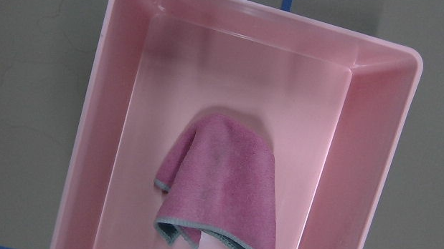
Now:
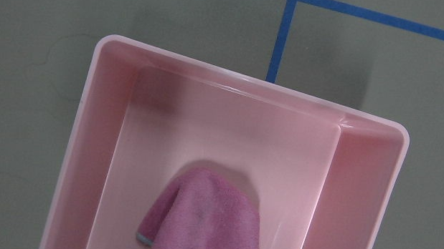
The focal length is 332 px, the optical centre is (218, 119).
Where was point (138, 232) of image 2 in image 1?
[156, 178]
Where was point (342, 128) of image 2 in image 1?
[353, 71]
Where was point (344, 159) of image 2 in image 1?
[356, 99]
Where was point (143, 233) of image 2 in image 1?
[161, 179]
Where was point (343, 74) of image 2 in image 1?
[353, 17]
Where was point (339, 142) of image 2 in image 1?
[350, 85]
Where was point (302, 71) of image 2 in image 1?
[312, 16]
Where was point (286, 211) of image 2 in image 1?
[299, 155]
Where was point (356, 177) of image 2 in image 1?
[369, 112]
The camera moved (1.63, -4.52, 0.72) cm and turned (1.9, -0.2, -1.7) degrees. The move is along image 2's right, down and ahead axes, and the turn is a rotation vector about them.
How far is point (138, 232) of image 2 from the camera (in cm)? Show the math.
In image 1: (156, 178)
Lens distortion: small
With the camera's turn undone = (156, 178) rotated by (-1.9, 0.2, 1.7) degrees = (155, 188)
Shift in y = 188 - 232 = -44 px
Pixels from centre = 188 - 119 = 69 px
Depth = (focal length * move down - pixels from centre * move ahead) / shift = (332 * (-4.52) - 69 * 0.72) / (-44) = (-1500.64 - 49.68) / (-44) = -1550.32 / (-44) = 35.2 cm
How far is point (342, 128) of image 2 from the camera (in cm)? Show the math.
In image 1: (353, 71)
Lens distortion: small
With the camera's turn undone = (353, 71) rotated by (-1.9, 0.2, 1.7) degrees = (355, 86)
Shift in y = 86 - 128 = -42 px
Pixels from centre = 86 - 119 = -33 px
Depth = (focal length * move down - pixels from centre * move ahead) / shift = (332 * (-4.52) - (-33) * 0.72) / (-42) = (-1500.64 - (-23.76)) / (-42) = -1476.88 / (-42) = 35.2 cm
